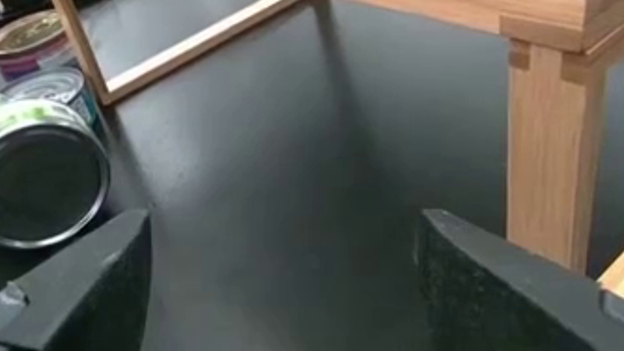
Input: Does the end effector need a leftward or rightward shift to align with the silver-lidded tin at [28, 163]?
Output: The silver-lidded tin at [28, 163] lies to the gripper's left.
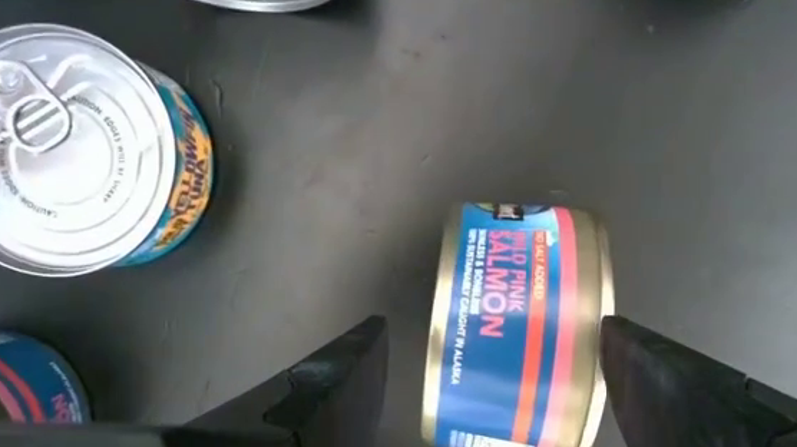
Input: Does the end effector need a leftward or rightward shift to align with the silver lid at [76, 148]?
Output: The silver lid at [76, 148] lies to the gripper's left.
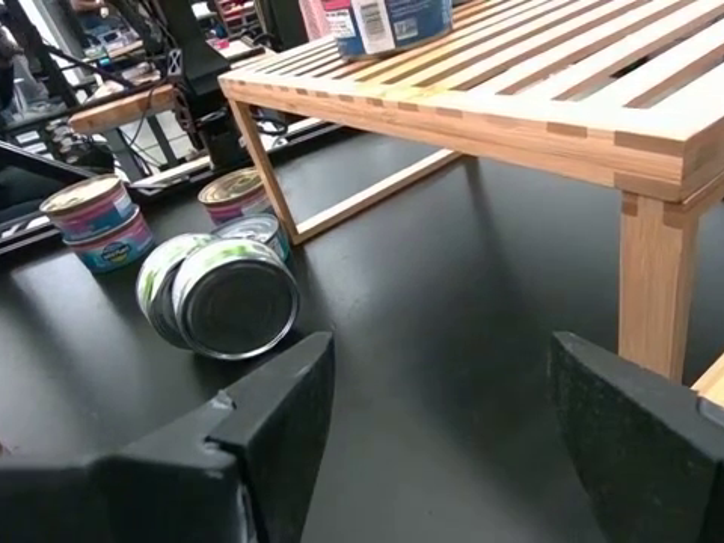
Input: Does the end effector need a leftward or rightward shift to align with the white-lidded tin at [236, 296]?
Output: The white-lidded tin at [236, 296] lies to the gripper's left.
